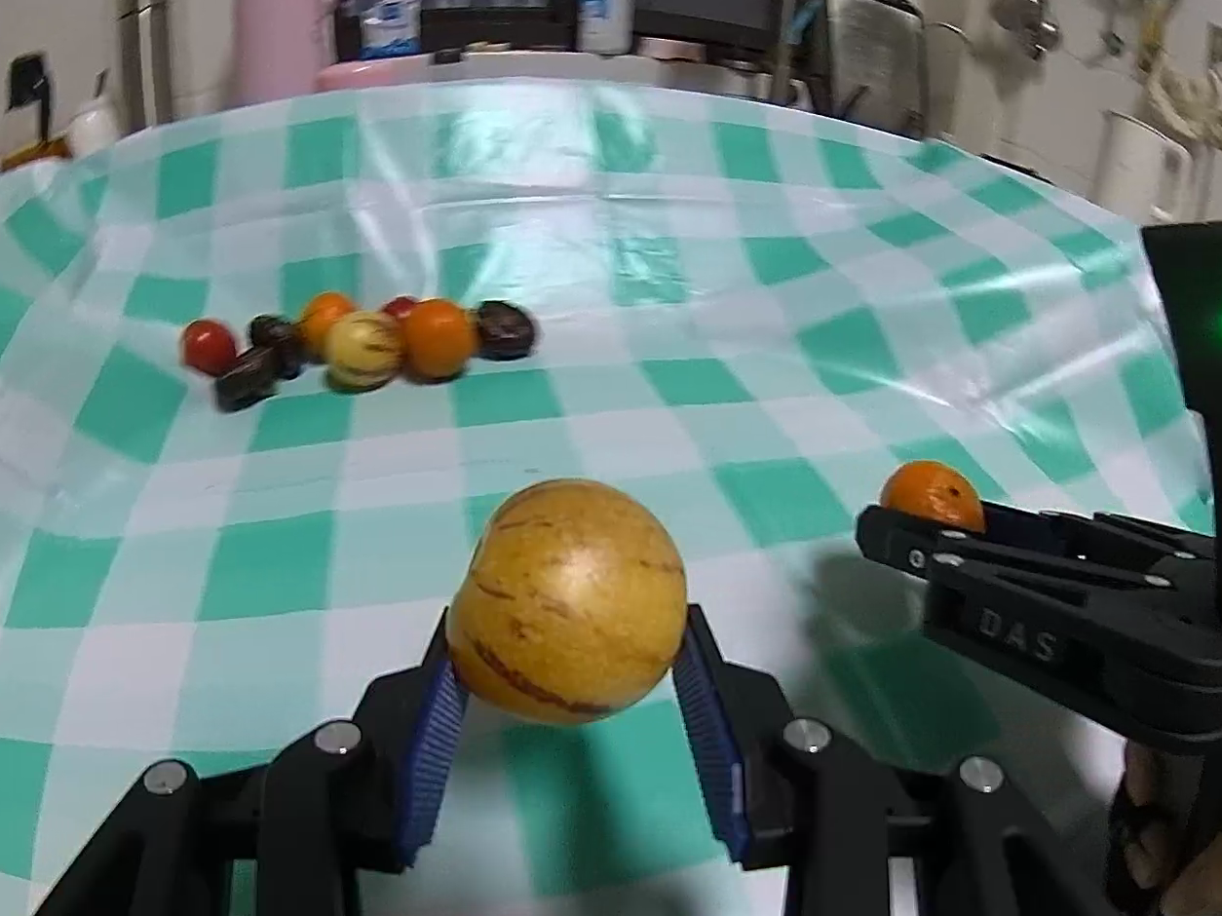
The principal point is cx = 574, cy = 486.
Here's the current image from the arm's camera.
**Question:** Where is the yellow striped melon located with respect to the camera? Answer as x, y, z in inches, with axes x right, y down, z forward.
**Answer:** (-0.1, 0.8, 3.8)

